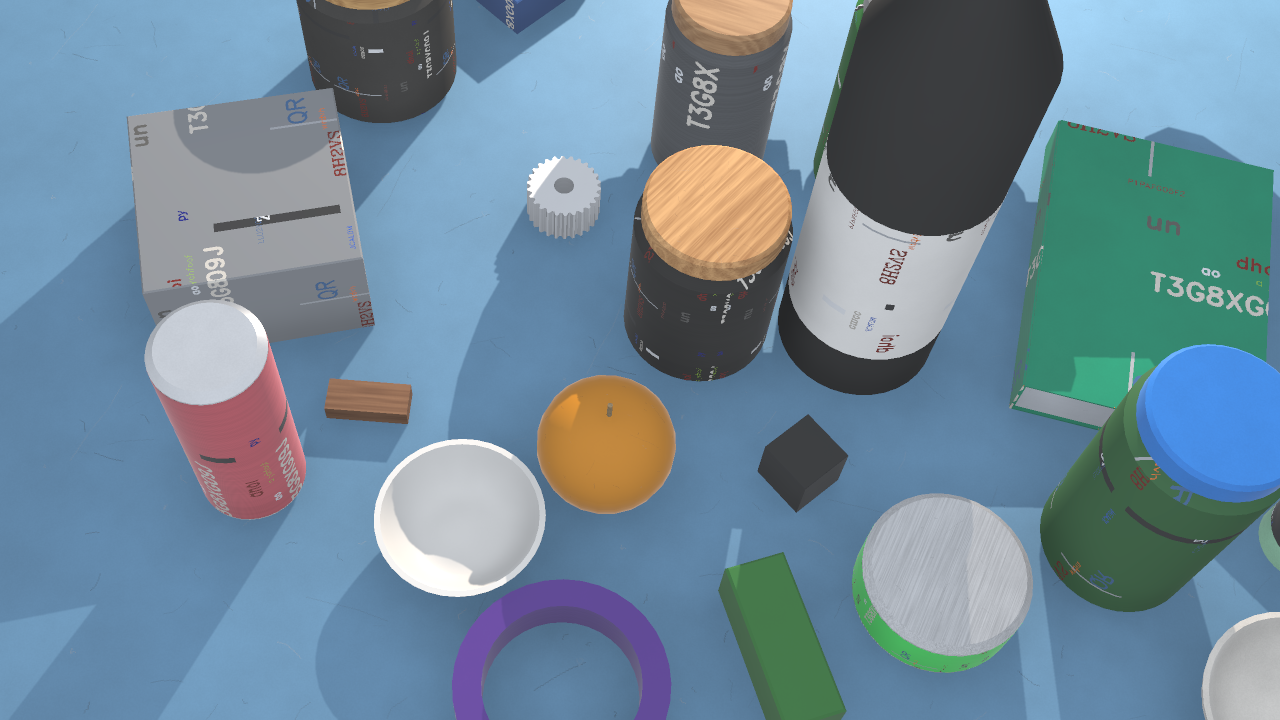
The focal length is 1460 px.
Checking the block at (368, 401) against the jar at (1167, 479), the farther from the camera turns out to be the block.
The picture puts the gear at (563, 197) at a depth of 82.4 cm.
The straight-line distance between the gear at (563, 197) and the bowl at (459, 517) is 19.6 cm.
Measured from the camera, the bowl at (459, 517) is 74.5 cm away.
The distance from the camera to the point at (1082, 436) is 79.7 cm.
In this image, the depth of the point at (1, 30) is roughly 88.6 cm.
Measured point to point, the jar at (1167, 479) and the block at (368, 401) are 39.6 cm apart.
